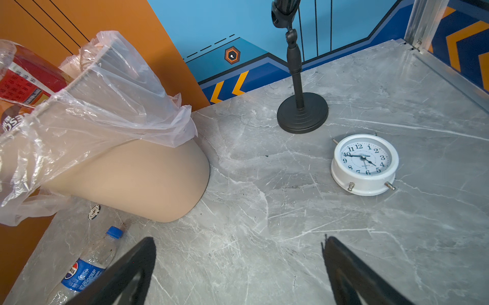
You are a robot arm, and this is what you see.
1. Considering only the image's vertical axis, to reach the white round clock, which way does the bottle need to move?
up
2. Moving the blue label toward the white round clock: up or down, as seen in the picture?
up
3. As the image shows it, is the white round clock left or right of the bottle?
right
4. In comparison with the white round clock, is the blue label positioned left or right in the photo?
left
